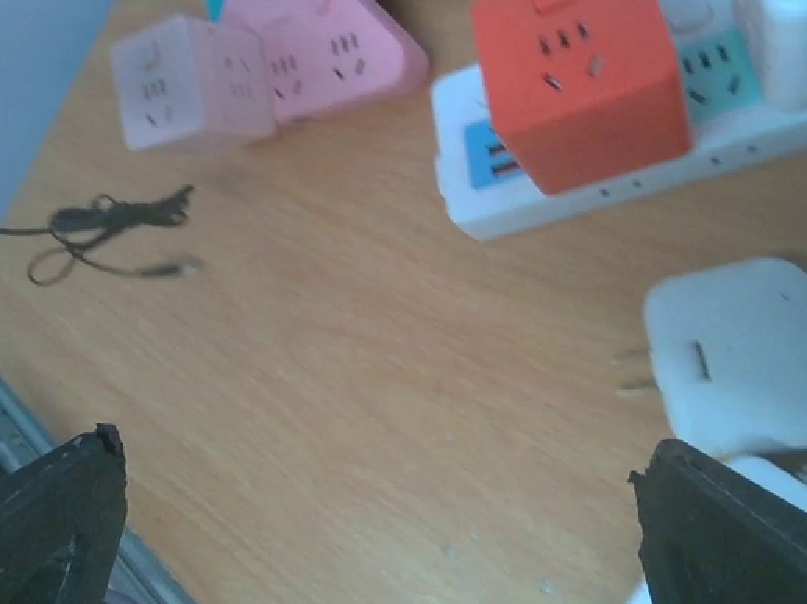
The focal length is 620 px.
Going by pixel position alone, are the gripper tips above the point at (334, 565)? yes
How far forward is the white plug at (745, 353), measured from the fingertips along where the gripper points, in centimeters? about 10.5cm
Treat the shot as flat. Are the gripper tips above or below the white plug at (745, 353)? below
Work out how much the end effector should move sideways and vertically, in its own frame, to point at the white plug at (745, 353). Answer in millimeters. right: 126mm / down: 51mm
